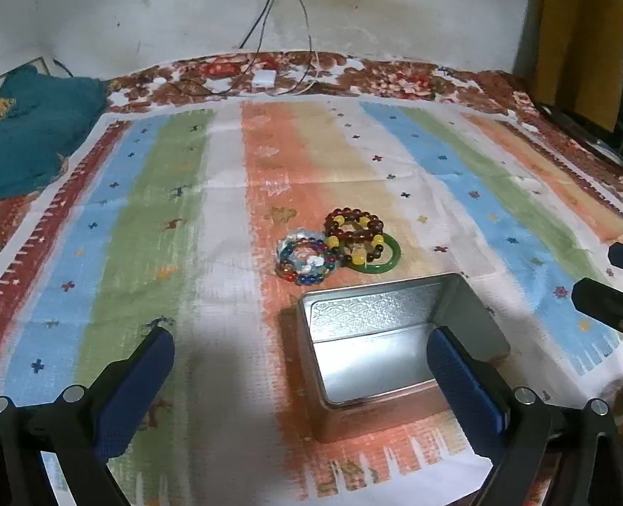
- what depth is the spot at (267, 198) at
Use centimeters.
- Maybe 43.1 centimeters.
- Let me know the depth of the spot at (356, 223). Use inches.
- It's roughly 15.7 inches from the lens.
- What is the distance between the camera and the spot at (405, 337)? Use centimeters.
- Roughly 27.6 centimeters from the viewpoint.
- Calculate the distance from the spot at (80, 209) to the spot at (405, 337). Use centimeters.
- Around 49.7 centimeters.
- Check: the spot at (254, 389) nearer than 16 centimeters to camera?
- nope
